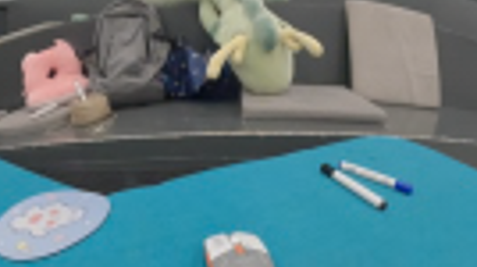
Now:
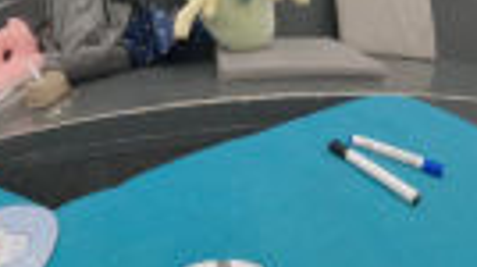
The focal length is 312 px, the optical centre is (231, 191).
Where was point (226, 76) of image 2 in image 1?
[247, 114]
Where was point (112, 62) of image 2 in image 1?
[149, 93]
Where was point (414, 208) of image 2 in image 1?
[380, 211]
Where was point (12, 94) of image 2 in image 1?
[57, 108]
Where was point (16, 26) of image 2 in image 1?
[62, 48]
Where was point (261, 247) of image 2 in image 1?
[260, 226]
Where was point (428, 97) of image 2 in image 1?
[421, 139]
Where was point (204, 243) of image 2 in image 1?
[220, 223]
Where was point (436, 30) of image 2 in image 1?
[442, 80]
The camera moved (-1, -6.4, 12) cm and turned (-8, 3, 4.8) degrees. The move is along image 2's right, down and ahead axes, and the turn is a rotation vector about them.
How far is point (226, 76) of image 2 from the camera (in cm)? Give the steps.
Same point in image 1: (247, 114)
Lens distortion: too large to triangulate
Depth by eye ≈ 72.2 cm
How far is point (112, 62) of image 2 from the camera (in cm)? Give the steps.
Same point in image 1: (149, 93)
Lens distortion: too large to triangulate
Depth by eye ≈ 90.6 cm
